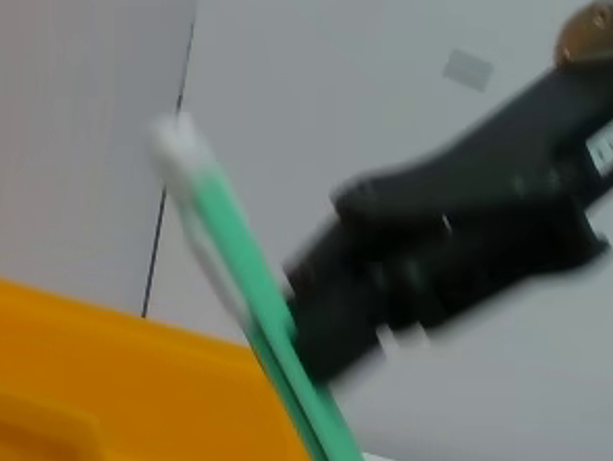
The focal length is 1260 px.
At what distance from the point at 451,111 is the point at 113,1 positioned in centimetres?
22.7

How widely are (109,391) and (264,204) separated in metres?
0.335

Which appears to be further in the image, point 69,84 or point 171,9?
point 171,9

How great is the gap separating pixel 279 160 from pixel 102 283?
0.473ft

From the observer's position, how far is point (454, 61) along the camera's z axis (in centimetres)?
82.4

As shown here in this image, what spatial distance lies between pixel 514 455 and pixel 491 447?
0.052ft

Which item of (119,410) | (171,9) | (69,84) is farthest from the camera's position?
(171,9)

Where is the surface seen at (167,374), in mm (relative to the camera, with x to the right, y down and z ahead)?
(-59, 62, 545)

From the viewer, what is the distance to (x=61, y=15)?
0.731 metres

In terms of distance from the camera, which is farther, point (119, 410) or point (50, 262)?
point (50, 262)

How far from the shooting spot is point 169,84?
87.2 centimetres

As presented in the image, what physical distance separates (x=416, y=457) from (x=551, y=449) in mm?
90

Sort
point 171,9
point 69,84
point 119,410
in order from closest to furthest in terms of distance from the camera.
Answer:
point 119,410 < point 69,84 < point 171,9

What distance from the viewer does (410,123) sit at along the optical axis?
837mm

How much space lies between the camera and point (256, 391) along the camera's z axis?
1.730 feet

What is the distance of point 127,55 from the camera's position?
31.90 inches

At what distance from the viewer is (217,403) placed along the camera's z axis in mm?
535

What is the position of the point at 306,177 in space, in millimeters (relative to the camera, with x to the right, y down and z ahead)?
(0, -36, 863)

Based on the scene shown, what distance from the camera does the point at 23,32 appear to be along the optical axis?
699 mm

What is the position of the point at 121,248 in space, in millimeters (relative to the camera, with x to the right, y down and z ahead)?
(-125, 12, 864)

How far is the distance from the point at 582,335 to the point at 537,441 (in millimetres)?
76

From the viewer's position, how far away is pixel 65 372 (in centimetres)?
56.7
